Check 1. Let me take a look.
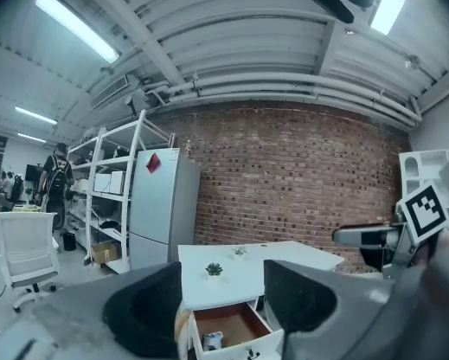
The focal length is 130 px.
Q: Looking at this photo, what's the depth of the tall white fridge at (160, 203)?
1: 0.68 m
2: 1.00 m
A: 2
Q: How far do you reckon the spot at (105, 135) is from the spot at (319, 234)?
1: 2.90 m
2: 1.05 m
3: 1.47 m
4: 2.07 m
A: 1
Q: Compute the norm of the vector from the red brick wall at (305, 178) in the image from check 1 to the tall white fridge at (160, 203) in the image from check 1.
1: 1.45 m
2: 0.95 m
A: 1
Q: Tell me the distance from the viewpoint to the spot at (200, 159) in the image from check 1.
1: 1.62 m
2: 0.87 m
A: 1
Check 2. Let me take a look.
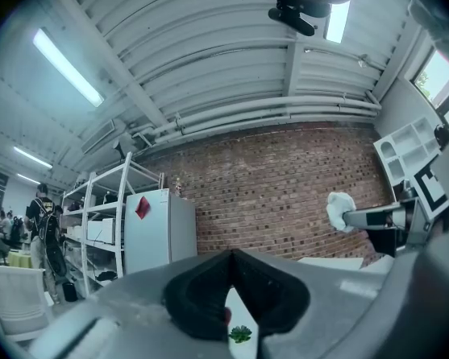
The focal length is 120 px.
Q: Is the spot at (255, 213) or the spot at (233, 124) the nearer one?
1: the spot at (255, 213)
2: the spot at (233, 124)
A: 1
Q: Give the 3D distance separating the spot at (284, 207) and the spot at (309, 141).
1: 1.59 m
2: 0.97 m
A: 2
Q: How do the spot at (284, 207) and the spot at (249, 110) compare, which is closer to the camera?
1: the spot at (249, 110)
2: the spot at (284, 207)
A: 2
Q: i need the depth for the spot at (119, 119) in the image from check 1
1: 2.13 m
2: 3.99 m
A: 1
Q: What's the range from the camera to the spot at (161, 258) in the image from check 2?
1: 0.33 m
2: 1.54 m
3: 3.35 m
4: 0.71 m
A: 4
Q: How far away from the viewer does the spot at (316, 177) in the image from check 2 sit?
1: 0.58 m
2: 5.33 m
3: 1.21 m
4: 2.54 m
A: 3
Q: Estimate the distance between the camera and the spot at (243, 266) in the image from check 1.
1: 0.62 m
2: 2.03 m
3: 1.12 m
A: 1
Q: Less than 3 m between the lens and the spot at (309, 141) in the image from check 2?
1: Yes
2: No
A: 1
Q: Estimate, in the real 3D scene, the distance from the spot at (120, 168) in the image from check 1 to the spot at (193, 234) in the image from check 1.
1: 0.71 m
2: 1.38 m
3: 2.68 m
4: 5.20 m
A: 2
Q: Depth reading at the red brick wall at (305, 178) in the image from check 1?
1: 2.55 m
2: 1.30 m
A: 2
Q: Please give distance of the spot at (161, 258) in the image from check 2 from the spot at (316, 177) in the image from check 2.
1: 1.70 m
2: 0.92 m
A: 1
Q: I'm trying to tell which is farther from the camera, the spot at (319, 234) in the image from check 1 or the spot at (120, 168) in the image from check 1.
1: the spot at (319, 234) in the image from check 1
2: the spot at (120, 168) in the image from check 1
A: 2
